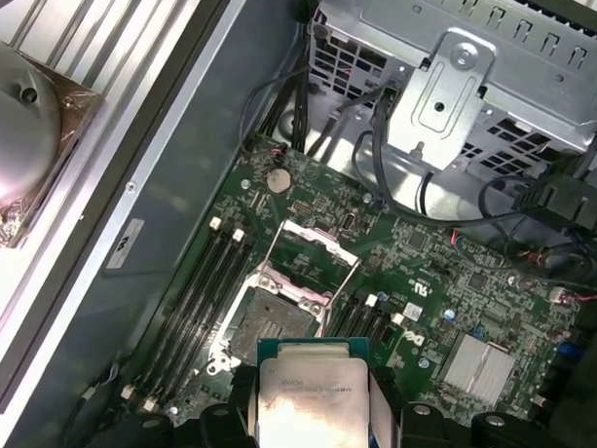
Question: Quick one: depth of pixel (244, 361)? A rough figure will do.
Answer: around 12 in

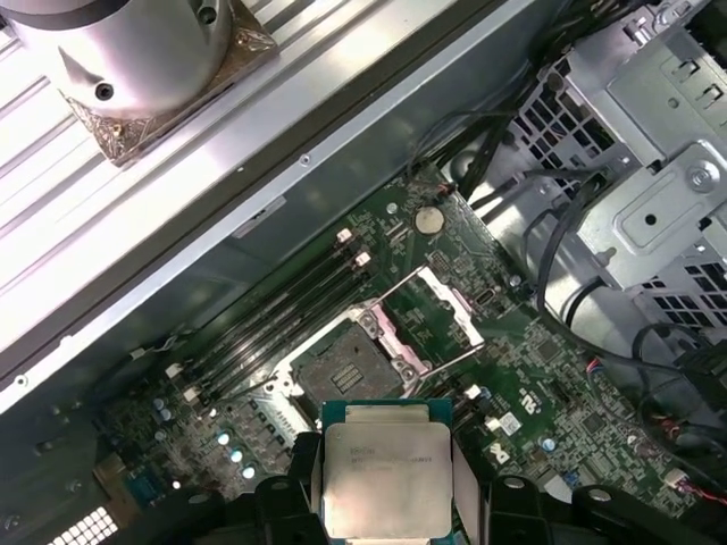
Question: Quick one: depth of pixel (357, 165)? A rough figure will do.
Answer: around 9 in

